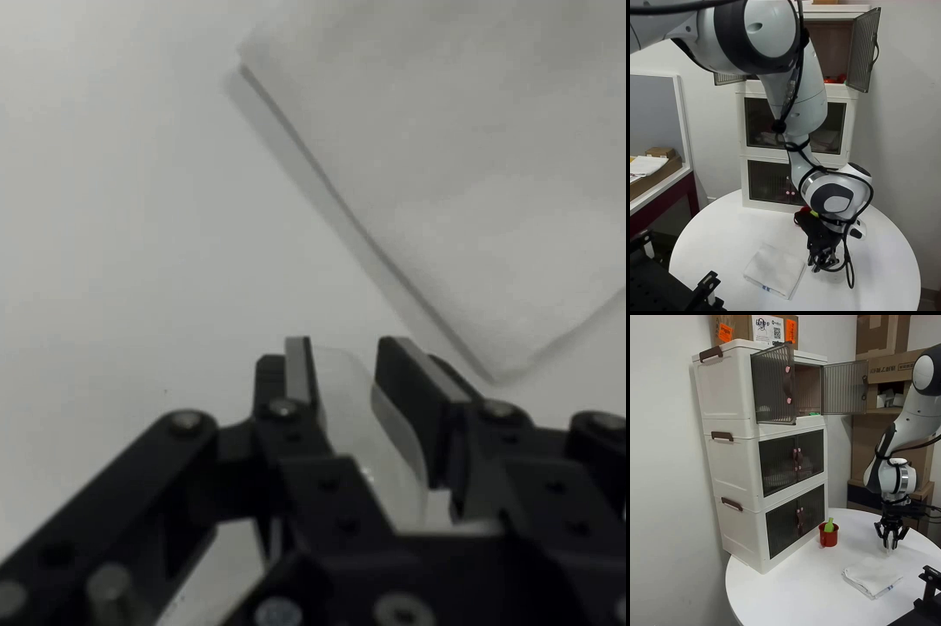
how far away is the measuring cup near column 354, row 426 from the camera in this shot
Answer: 22.5 centimeters.
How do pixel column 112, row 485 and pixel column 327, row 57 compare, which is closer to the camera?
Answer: Pixel column 112, row 485.
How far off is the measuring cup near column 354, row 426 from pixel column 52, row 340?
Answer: 11.0 centimeters.
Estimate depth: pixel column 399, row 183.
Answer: 22.9 centimeters.
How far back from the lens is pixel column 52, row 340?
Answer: 21.6 centimeters.
